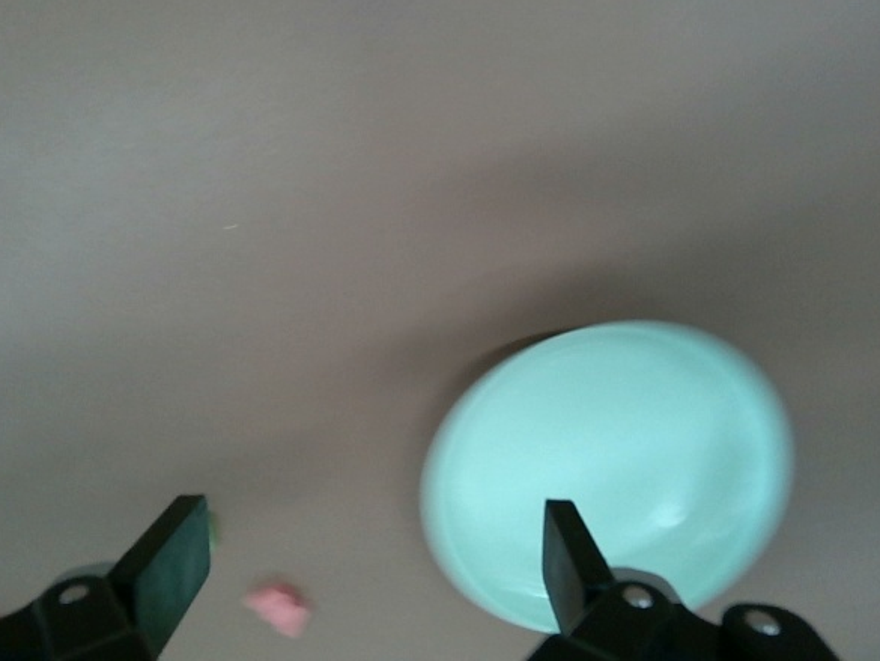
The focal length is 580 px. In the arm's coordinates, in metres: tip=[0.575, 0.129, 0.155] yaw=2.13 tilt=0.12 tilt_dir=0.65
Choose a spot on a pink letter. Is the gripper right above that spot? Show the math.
Pink letter: at (279, 609)
Spot straight below the gripper: (393, 343)
Gap right in the image ≈ -0.075 m
Gap up in the image ≈ -0.174 m
Image right, in the arm's axes = (cos(yaw), sin(yaw)) = (cos(2.13), sin(2.13)) = (-0.531, 0.848)
Image up, in the arm's axes = (-sin(yaw), cos(yaw)) = (-0.848, -0.531)
Move = gap right × image right + gap up × image up = -0.075 × (-0.531, 0.848) + (-0.174) × (-0.848, -0.531) = (0.187, 0.029) m
New position = tip + move = (0.575, 0.129) + (0.187, 0.029) = (0.762, 0.158) m
Length of the move = √(0.187² + 0.029²) = 0.189 m
Lined up (within 0.02 m)? 0.189 ≥ 0.02, so no
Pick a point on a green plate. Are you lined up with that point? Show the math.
Green plate: at (611, 458)
Spot straight below the gripper: (393, 343)
Gap right in the image ≈ 0.125 m
Gap up in the image ≈ -0.071 m
Image right, in the arm's axes = (cos(yaw), sin(yaw)) = (cos(2.13), sin(2.13)) = (-0.531, 0.848)
Image up, in the arm's axes = (-sin(yaw), cos(yaw)) = (-0.848, -0.531)
Move = gap right × image right + gap up × image up = 0.125 × (-0.531, 0.848) + (-0.071) × (-0.848, -0.531) = (-0.006, 0.144) m
New position = tip + move = (0.575, 0.129) + (-0.006, 0.144) = (0.569, 0.273) m
Length of the move = √((-0.006)² + 0.144²) = 0.144 m
Lined up (within 0.02 m)? 0.144 ≥ 0.02, so no
